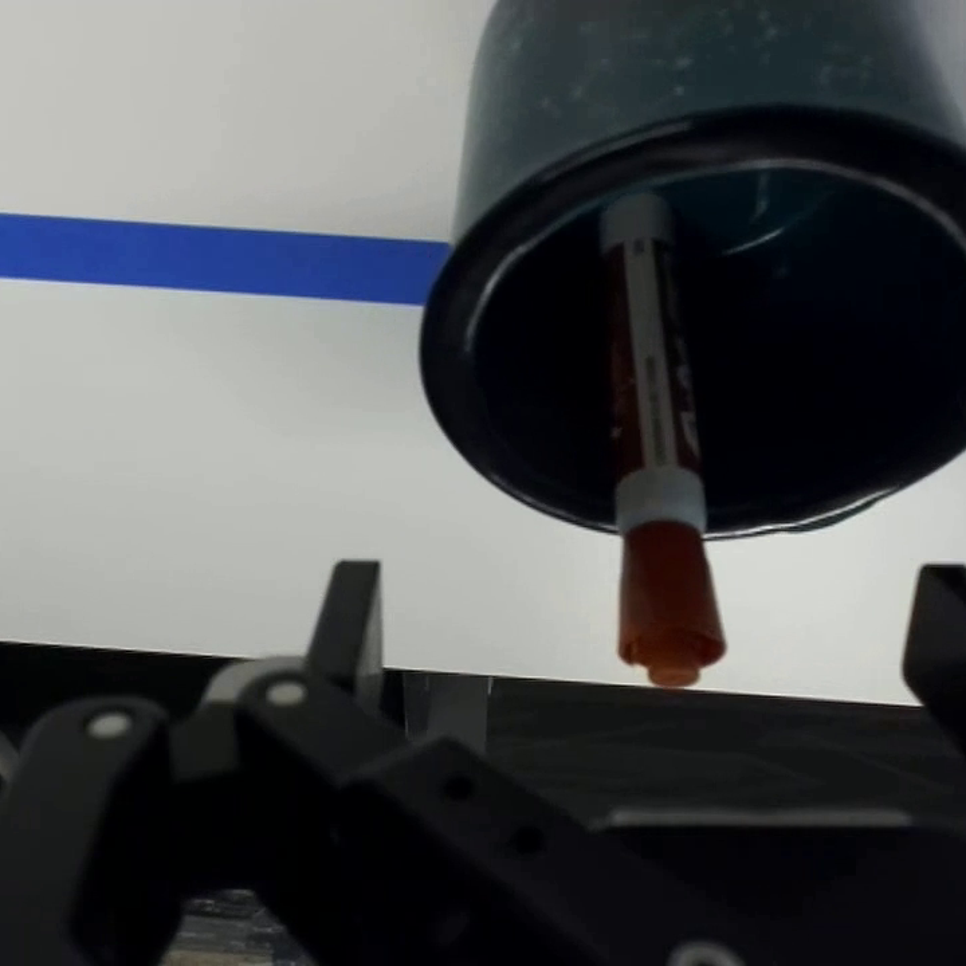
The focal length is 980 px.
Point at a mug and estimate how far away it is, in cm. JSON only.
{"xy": [717, 67], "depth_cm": 13.9}
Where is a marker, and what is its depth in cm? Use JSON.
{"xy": [656, 391], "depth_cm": 18.4}
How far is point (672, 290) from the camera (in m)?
0.199
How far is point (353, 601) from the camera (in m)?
0.140
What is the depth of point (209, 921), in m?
3.073
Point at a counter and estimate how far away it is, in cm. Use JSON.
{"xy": [99, 430], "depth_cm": 33.9}
